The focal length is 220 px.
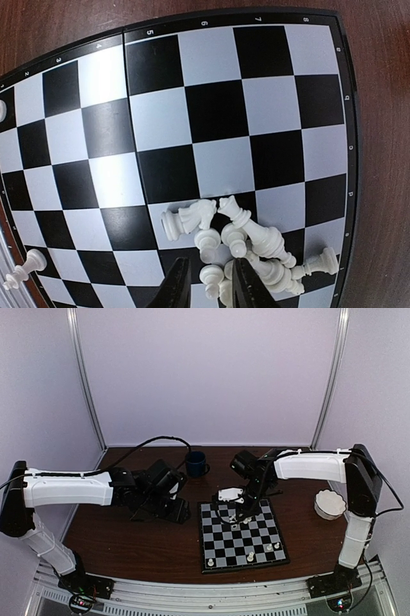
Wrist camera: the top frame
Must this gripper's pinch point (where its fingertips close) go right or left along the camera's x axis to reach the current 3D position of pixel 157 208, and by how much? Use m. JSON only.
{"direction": "left", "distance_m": 0.032}

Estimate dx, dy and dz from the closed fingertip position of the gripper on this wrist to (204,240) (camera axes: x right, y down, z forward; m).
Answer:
(-0.004, -0.003, 0.029)

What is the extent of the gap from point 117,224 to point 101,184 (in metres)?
0.028

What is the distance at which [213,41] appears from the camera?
111 millimetres

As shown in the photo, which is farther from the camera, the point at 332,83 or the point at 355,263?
the point at 355,263

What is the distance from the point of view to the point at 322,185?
0.401 feet

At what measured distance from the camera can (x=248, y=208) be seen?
0.123 metres

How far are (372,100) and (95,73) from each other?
19.5 cm

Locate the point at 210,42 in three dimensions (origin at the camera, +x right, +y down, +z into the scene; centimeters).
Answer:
(0.1, -6.1, 11.1)

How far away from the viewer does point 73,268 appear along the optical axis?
0.424 ft

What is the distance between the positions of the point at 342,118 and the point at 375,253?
145 millimetres

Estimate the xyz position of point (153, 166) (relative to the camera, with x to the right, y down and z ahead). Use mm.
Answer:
(-30, 8, 119)

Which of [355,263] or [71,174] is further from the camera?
[355,263]

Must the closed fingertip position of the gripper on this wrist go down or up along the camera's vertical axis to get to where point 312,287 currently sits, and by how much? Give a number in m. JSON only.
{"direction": "down", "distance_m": 0.051}

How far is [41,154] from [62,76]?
0.054m

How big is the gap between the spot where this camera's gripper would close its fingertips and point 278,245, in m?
0.042

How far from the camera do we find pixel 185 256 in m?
0.127

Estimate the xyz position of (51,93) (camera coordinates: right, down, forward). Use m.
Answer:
(-0.103, -0.038, 0.113)

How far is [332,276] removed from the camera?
13.2 cm

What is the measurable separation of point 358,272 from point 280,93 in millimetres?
184

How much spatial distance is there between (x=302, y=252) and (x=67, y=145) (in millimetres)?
170

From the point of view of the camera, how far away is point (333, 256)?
112mm

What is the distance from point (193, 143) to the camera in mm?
118

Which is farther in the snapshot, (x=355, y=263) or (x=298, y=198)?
(x=355, y=263)

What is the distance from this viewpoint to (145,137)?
0.117 m
